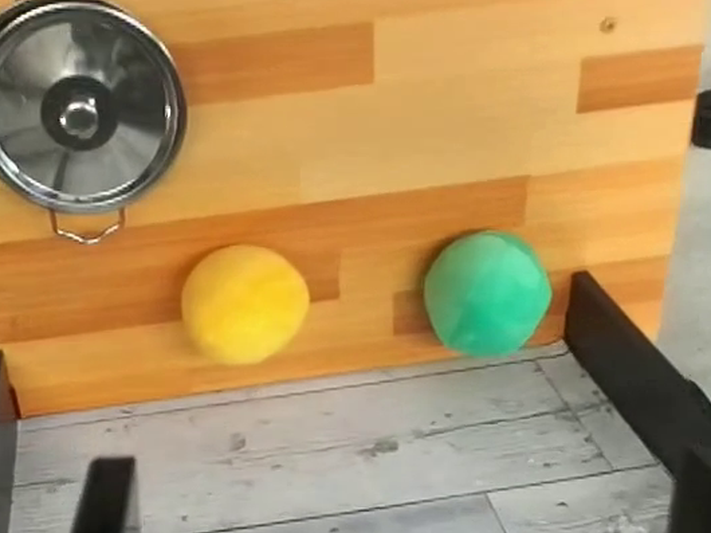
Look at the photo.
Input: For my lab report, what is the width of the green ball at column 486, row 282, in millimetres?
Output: 63 millimetres
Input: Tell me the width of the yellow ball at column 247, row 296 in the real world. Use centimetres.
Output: 6.7 centimetres
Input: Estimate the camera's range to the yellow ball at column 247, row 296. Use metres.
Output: 0.513 metres
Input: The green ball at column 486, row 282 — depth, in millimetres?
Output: 498 millimetres
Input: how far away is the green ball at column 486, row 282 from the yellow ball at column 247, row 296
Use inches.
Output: 4.8 inches
